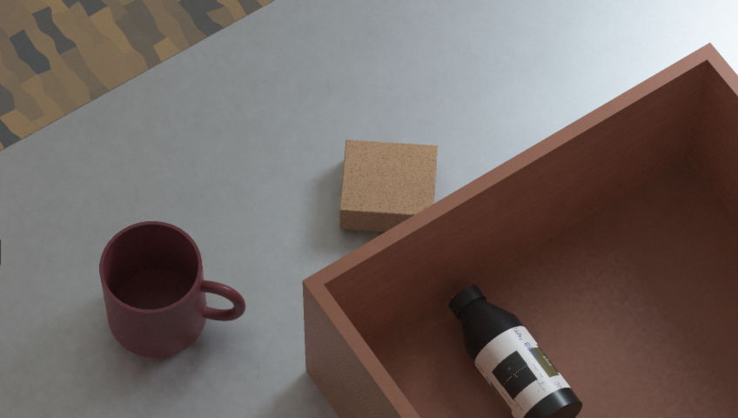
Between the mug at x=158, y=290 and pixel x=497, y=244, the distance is 0.3 metres.
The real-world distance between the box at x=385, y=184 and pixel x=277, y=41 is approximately 0.2 metres.
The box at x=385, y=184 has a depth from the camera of 2.4 metres.
